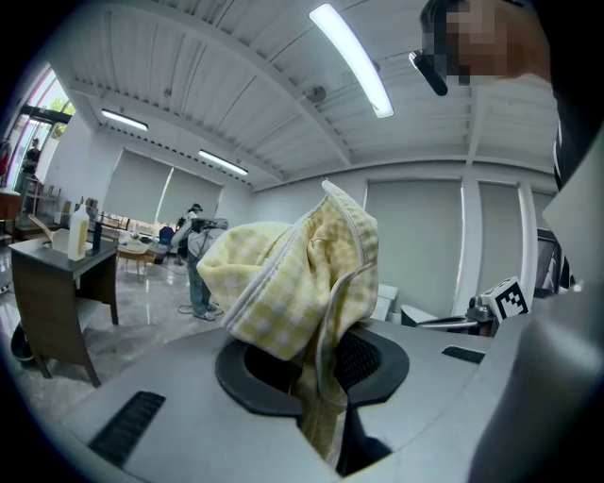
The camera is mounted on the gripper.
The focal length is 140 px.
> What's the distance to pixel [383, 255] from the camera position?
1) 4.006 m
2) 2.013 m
2) 2.013 m
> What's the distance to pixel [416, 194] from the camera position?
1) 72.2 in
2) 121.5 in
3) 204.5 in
1) 72.2 in
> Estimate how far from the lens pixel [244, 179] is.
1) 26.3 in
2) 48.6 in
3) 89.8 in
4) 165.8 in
4) 165.8 in
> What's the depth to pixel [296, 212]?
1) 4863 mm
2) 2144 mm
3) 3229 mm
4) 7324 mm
3) 3229 mm
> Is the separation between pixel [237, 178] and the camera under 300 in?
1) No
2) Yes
2) Yes
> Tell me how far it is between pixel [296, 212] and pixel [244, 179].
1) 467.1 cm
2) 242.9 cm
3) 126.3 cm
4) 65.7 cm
2) 242.9 cm
